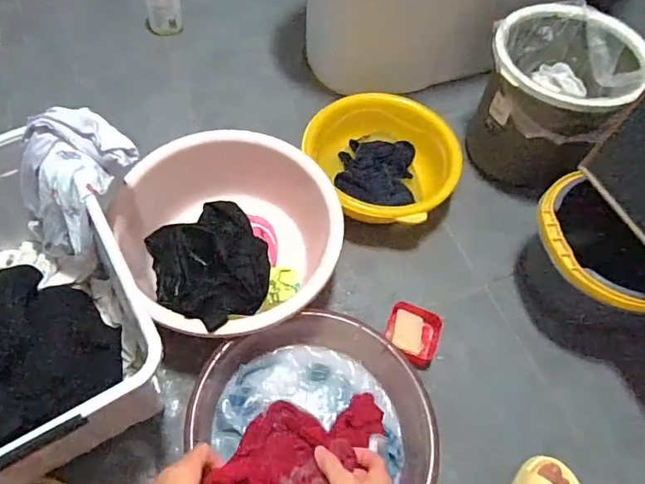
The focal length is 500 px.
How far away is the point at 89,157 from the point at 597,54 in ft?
2.962

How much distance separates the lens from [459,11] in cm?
111.7

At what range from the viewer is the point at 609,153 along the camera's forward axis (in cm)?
75.8

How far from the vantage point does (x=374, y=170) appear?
105.3 centimetres

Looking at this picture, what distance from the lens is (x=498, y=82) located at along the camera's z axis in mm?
942

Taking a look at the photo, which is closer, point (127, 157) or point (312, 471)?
point (312, 471)

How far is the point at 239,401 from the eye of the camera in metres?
0.758

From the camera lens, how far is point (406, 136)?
106.5cm

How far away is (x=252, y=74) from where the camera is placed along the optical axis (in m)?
1.259

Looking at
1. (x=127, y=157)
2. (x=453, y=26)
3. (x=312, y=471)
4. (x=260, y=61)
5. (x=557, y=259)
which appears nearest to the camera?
(x=312, y=471)

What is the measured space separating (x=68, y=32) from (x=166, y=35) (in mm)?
269

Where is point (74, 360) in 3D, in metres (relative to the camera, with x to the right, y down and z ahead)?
(-0.383, 0.183, 0.730)

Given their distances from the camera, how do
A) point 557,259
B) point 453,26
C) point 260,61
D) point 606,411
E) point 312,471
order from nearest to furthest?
point 312,471 → point 557,259 → point 606,411 → point 453,26 → point 260,61

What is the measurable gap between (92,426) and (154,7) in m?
0.998

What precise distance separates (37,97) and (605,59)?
4.136 ft

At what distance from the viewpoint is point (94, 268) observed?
82.1 cm

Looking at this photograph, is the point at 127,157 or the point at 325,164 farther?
the point at 325,164

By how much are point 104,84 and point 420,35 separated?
0.799 meters

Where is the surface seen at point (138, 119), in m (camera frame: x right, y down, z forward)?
(-0.472, -0.312, 1.210)

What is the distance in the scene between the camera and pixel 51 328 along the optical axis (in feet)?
2.393

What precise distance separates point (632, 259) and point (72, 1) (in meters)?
1.368

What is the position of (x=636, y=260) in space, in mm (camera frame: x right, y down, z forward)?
(442, 25, 772)

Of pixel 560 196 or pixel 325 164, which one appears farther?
pixel 325 164
